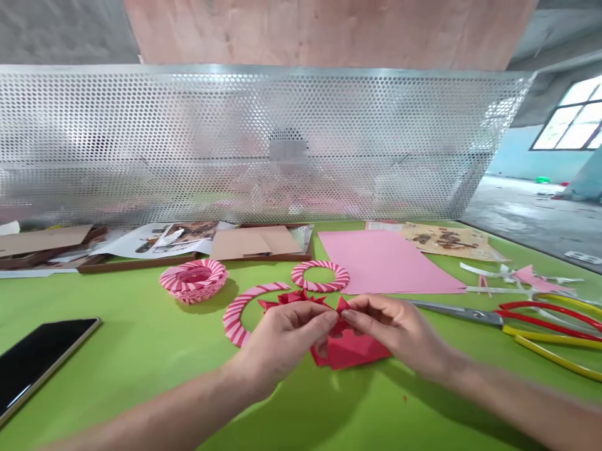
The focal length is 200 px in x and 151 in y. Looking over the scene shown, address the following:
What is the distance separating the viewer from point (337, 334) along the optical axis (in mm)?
203

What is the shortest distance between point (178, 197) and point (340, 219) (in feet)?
2.389

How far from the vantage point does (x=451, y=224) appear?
655 mm

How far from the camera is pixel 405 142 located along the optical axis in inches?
40.51

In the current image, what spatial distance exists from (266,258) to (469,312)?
346 millimetres

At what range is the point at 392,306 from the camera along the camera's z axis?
20.5cm

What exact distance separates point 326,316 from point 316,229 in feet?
1.425

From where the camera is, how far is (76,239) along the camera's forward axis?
1.558 feet

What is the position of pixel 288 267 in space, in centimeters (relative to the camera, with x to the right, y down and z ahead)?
(-2.7, 11.9, 42.4)

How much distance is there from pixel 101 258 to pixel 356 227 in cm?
64.8

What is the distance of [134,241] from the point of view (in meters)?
0.504

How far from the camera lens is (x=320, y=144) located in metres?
1.037

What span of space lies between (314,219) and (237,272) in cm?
39.0

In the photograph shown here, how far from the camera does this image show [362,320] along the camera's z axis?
19.6cm

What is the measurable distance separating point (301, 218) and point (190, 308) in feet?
1.648

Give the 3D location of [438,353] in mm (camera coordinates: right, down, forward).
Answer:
(114, 142, 171)

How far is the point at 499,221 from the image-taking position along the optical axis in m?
2.634

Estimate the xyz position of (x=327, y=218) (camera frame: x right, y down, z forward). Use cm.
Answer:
(9.5, -3.3, 72.6)
